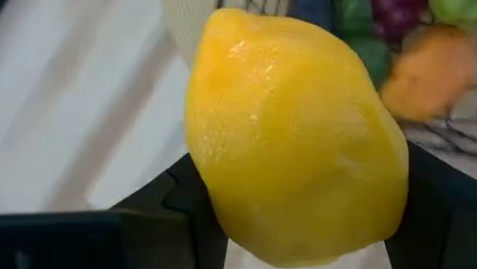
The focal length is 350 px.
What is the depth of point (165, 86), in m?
0.372
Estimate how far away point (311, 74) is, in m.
0.074
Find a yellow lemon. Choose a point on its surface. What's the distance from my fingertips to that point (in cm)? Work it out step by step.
Where the fingertips would meet: pixel (296, 143), depth: about 11.0 cm
Yellow lemon: pixel (292, 139), depth: about 7.3 cm
Ahead = object depth - fingertip depth = 7.3 - 11.0 = -3.7 cm
Right of the fingertips: about -0.4 cm
Down from the fingertips: about -0.7 cm
Distance = sqrt(ahead^2 + right^2 + down^2) = sqrt((-3.7)^2 + (-0.4)^2 + (-0.7)^2) = 3.8 cm
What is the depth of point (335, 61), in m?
0.077
